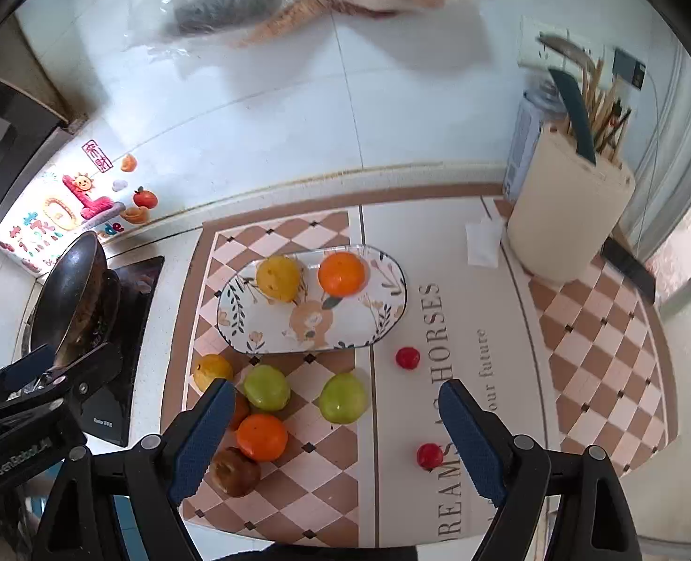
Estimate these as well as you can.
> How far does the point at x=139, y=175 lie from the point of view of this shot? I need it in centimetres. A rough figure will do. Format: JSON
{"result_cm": 44}
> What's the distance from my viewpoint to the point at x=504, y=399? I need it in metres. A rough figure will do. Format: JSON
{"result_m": 0.31}
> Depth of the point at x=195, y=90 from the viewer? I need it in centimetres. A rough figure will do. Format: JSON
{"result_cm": 32}
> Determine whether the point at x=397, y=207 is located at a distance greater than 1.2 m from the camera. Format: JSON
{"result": false}
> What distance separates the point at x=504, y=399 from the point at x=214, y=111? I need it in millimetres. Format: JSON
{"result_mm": 584}
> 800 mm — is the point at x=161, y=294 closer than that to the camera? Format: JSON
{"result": true}
